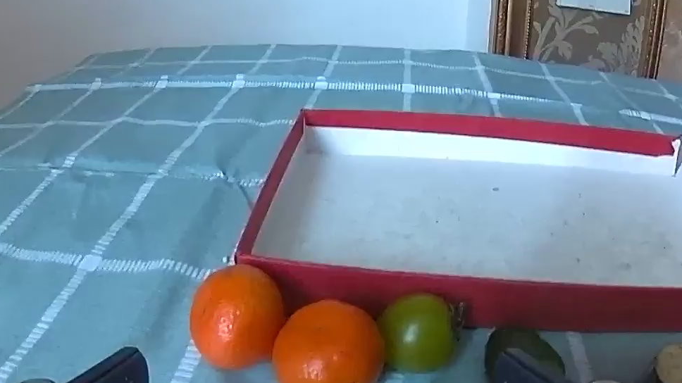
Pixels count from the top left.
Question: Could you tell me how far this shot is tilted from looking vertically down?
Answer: ~60°

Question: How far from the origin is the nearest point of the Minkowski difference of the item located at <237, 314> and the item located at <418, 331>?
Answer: ~3.8 cm

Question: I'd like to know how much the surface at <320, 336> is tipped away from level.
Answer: ~18°

